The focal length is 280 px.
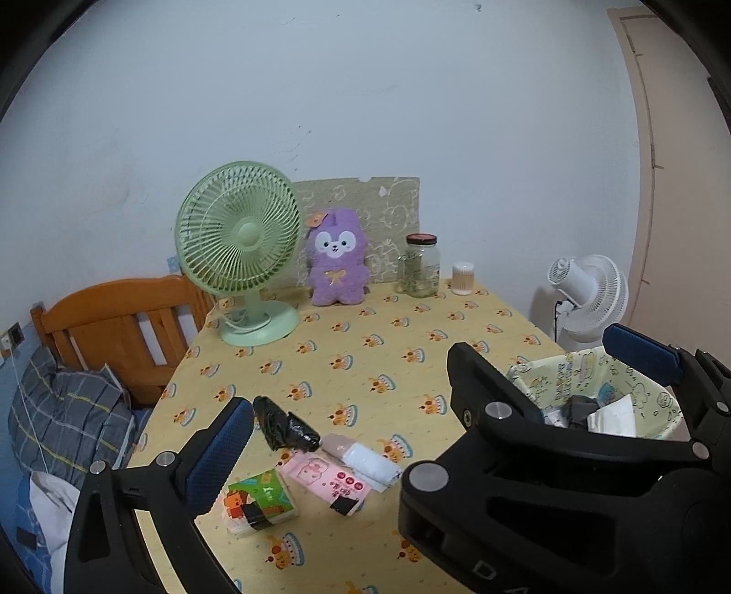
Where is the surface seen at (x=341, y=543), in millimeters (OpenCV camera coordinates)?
(-25, 201, 193)

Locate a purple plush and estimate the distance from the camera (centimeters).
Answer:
(338,265), 60.1 centimeters

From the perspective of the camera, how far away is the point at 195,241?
34.3 cm

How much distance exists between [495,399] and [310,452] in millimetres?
265

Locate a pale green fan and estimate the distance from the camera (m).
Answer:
[238, 241], 0.369 m

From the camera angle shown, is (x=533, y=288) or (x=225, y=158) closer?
(x=225, y=158)

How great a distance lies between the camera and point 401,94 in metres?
0.528

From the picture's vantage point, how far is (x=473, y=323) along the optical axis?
537mm

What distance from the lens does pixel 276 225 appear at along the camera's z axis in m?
0.413

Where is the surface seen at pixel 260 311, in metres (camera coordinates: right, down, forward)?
(-0.220, -0.015, 0.546)

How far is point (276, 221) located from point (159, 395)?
2.474 feet

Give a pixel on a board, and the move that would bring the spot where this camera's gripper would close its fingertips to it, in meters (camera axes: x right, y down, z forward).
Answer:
[392,205], offset (0.061, -0.319, 0.534)

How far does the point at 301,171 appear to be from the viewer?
0.589m

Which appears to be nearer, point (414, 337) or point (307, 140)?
point (414, 337)

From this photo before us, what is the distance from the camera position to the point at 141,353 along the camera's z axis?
0.679 metres

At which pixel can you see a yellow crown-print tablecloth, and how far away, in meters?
[365, 347], 0.480 meters

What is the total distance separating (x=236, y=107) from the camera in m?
0.475

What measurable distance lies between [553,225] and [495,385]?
944 millimetres

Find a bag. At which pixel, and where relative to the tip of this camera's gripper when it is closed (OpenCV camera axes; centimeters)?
(283, 427), offset (-8.7, 7.7, 13.7)

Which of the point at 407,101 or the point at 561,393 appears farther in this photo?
the point at 407,101

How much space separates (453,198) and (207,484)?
0.764m

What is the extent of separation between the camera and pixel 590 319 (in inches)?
25.05
